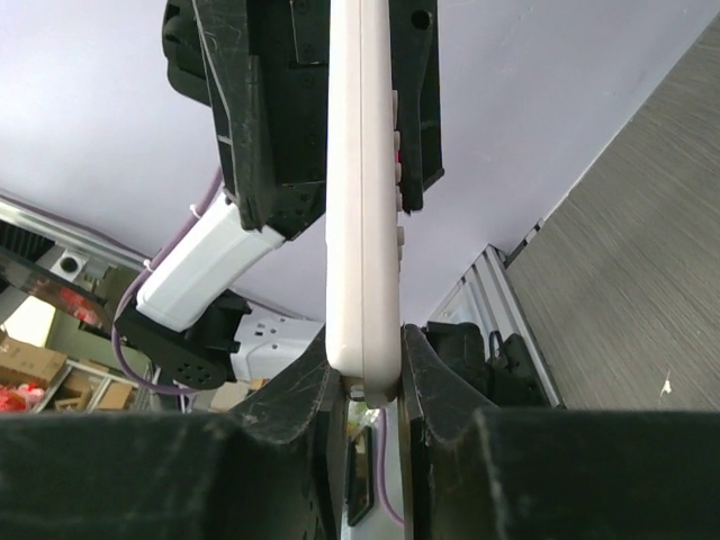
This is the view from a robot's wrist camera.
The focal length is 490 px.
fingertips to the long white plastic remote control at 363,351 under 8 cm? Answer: yes
